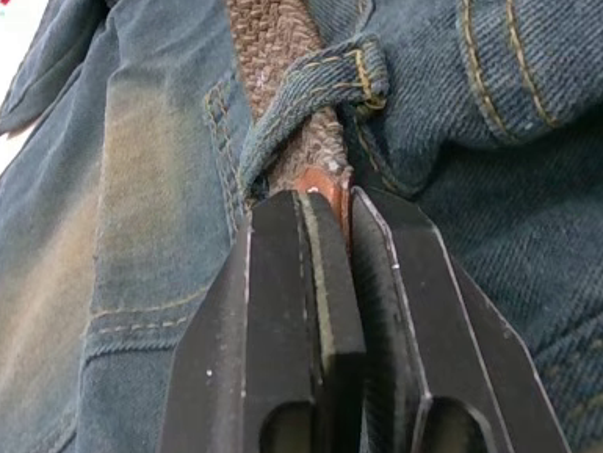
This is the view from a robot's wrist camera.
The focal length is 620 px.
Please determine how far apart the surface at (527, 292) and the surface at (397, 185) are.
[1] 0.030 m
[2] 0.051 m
1

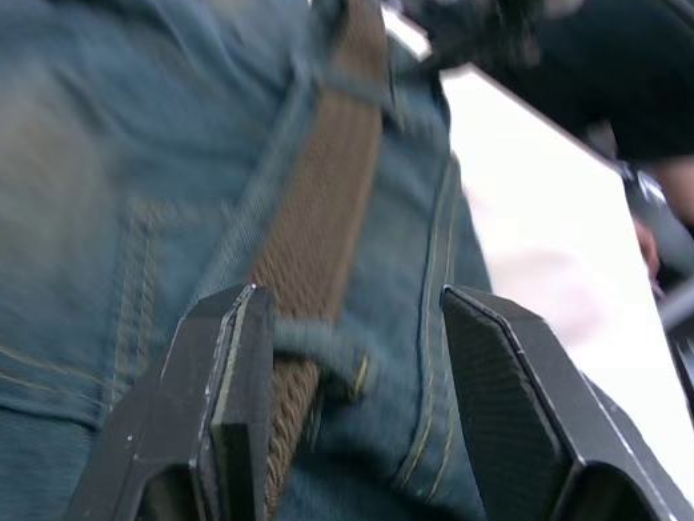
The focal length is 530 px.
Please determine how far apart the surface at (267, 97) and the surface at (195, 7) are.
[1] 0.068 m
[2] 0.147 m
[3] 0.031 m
1

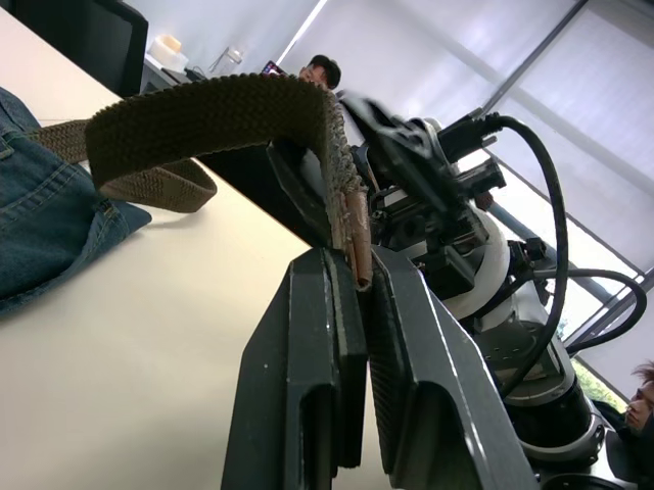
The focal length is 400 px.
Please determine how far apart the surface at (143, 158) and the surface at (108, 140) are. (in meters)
0.010 m.

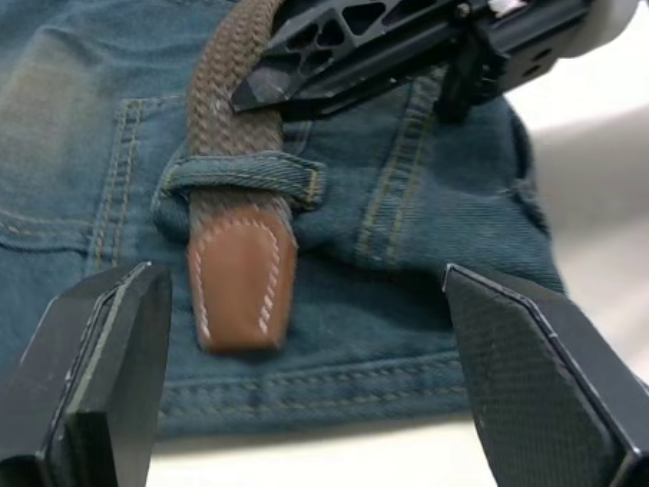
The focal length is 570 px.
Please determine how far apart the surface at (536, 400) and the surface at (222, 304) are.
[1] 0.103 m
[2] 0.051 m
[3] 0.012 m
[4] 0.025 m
1

